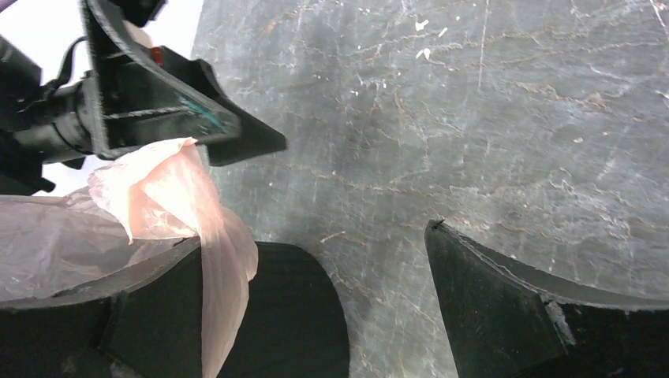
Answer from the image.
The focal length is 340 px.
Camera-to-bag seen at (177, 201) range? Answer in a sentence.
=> Along the camera's viewing axis, the bag seen at (177, 201) is 12.3 cm out.
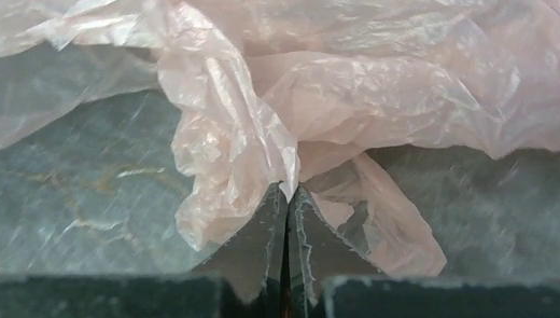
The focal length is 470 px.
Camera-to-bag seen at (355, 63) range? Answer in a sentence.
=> Along the camera's viewing axis, the bag seen at (355, 63) is 17.7 cm out.
